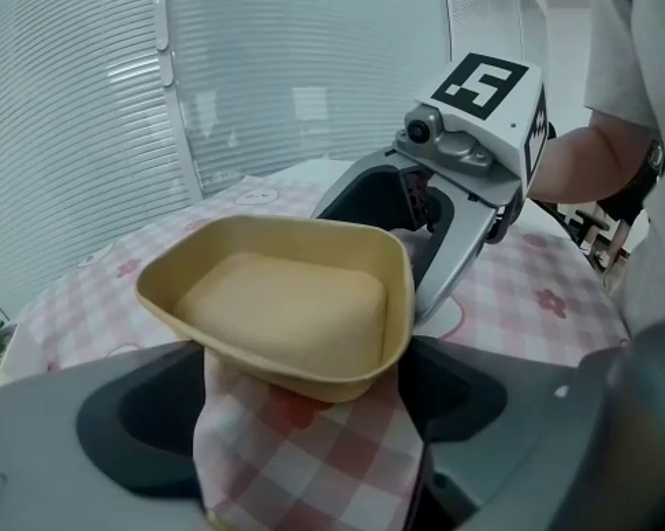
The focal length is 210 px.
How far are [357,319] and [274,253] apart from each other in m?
0.09

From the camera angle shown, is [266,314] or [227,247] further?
[227,247]

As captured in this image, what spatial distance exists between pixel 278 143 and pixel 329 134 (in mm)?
172

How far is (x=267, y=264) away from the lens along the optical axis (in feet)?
0.57

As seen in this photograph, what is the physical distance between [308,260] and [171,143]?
539 mm

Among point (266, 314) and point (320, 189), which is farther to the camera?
point (320, 189)

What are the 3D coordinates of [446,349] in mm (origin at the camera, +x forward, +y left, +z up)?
(85, -51, -38)

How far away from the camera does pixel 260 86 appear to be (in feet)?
1.35

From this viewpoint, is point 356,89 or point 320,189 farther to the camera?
point 356,89

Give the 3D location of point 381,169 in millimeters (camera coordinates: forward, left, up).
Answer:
(155, -41, 77)

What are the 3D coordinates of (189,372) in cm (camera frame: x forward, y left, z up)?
(7.7, 6.3, -5.2)

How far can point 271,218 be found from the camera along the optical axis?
0.542ft

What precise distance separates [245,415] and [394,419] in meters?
0.08

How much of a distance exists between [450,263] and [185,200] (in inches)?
25.09

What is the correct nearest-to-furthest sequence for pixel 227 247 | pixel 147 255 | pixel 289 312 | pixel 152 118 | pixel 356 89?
pixel 289 312
pixel 227 247
pixel 147 255
pixel 152 118
pixel 356 89

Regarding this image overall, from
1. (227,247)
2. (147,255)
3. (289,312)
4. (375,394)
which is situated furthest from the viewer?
(147,255)

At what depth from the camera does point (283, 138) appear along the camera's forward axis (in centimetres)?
52.7

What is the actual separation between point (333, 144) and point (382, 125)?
222 millimetres

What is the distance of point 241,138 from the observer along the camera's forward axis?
0.47 meters

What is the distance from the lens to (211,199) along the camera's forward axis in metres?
0.34

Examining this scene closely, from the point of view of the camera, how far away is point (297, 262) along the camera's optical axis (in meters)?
0.17

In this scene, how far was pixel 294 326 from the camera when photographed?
0.449ft

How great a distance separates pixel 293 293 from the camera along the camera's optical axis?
0.15m
